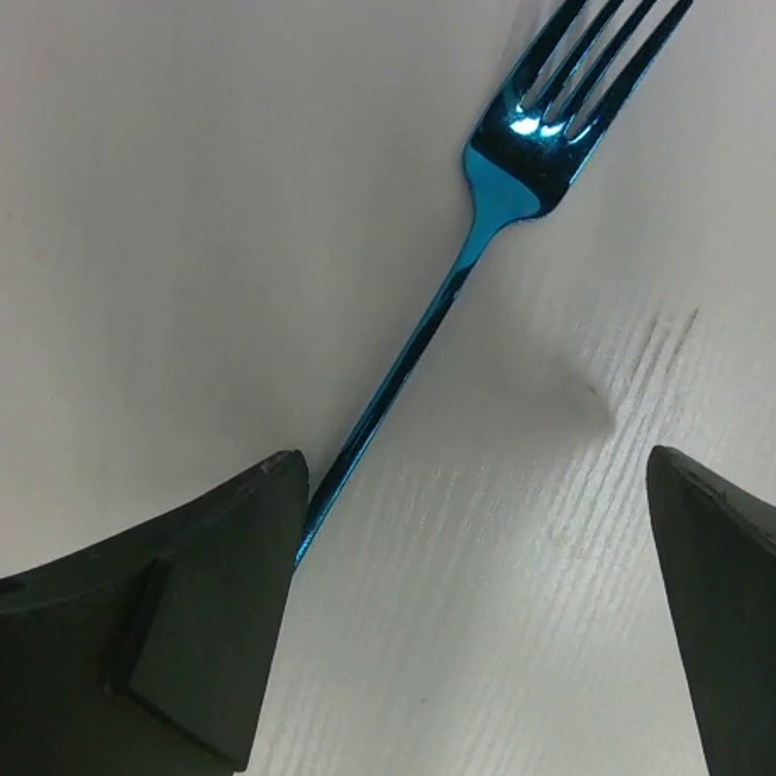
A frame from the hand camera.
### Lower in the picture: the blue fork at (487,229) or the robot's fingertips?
the robot's fingertips

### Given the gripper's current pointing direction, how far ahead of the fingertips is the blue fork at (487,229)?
0.037 m

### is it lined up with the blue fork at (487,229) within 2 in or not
yes

